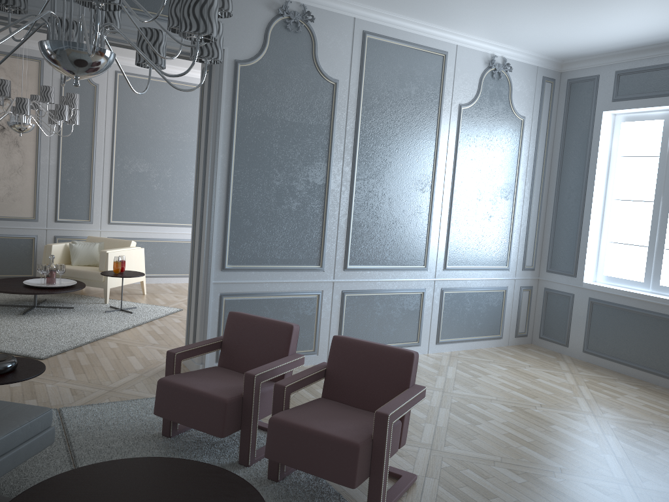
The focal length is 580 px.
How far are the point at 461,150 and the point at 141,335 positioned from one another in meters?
3.18

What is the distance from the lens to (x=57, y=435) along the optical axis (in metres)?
2.93

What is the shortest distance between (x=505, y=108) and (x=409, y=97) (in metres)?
1.09

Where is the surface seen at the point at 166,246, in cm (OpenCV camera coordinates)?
(-217, 8, 746)

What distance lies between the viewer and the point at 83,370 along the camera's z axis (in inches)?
156

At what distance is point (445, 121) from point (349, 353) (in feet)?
8.90

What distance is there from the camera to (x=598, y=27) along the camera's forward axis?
438cm

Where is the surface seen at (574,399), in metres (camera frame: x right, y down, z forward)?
(1.73, 1.14, 4.19)

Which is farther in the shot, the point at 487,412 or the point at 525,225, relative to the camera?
the point at 525,225

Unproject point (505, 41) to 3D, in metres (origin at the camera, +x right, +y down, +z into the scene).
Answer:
(1.47, -1.71, 4.96)

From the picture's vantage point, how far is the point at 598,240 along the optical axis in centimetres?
534

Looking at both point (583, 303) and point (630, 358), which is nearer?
point (630, 358)

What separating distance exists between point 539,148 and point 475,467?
3484mm

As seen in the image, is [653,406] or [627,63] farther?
[627,63]

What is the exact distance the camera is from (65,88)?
21.9ft

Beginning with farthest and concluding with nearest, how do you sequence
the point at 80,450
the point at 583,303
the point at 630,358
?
the point at 583,303 > the point at 630,358 > the point at 80,450

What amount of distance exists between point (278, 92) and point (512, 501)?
2928 mm

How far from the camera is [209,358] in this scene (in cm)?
406

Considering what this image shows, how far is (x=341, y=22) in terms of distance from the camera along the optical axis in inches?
169

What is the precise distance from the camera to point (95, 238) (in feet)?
21.9

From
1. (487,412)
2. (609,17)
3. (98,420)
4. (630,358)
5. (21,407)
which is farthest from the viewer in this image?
(630,358)

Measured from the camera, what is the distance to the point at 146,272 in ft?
24.2

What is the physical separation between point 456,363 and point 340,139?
2.10 meters
